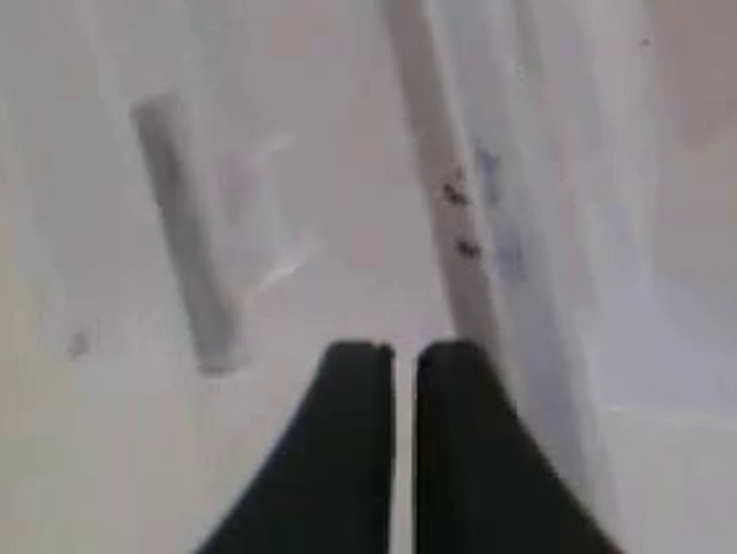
Is the spot at 79,332 nearer to the camera than the spot at 489,550, or the other way round? Reply in plain English. Answer: It looks like the spot at 489,550 is nearer.
The spot at 135,397 is less than 26 centimetres from camera, true? True or false? Answer: False.
Let me check the distance from the spot at 491,431 to the spot at 135,397. I need it in cm. A rough figure will do. Reply in plain English. Answer: The distance is about 26 centimetres.
I'd like the distance from the camera to the spot at 326,502. I need it in cm. A rough figure will do. Reply in plain English. Answer: It's about 9 centimetres away.
For this image, determine the depth of the spot at 491,431. I need it in cm. A rough figure will do. Reply in plain English. Answer: The spot at 491,431 sits about 10 centimetres away.
Estimate, in the real 3D scene, the distance from the spot at 326,502 to the spot at 79,332. I need it in cm. A rough figure will do. Reply in plain English. Answer: 26 centimetres or so.
